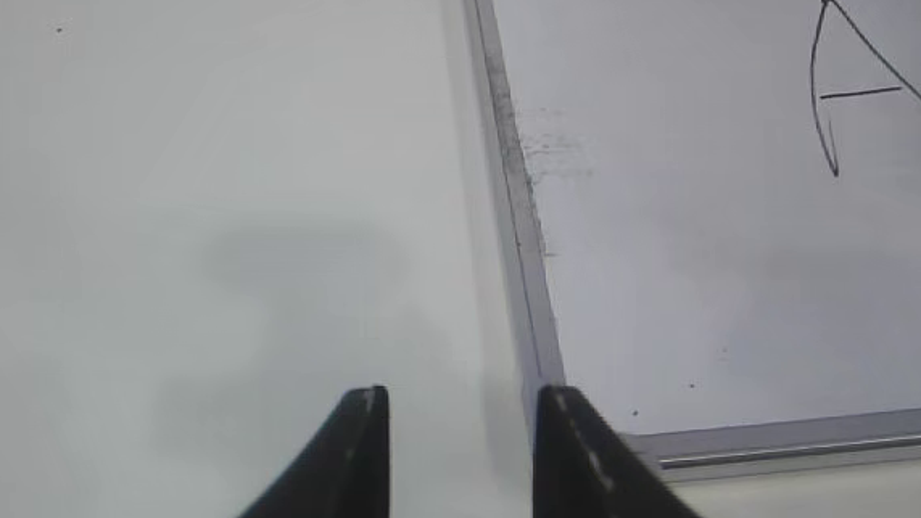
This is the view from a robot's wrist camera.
forward reach from the gripper tips to the board at <704, 280>	9 inches
hand lateral shift for the board at <704, 280>	right by 4 inches
